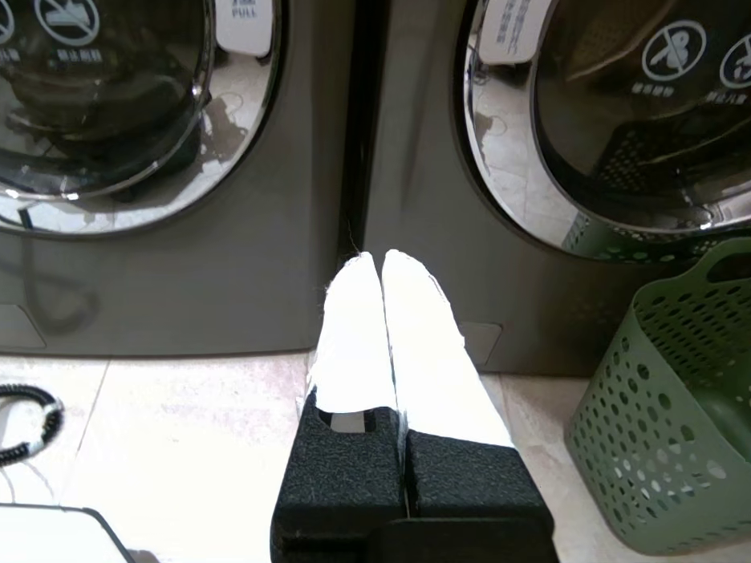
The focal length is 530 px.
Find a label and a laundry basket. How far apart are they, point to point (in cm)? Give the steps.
Label: pixel (243, 25), depth ≈ 48.3 cm
Laundry basket: pixel (707, 430), depth ≈ 51.5 cm
Difference in the image plane ≈ 59.5 cm
Depth difference = 51.5 − 48.3 = 3.2 cm
Straight-line distance = √(difference in the image plane² + depth difference²) = √(59.5² + 3.2²) = 59.6 cm
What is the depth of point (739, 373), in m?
0.840
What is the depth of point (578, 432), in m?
0.769
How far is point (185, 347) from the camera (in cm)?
85.4
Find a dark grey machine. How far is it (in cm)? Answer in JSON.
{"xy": [83, 147], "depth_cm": 57.7}
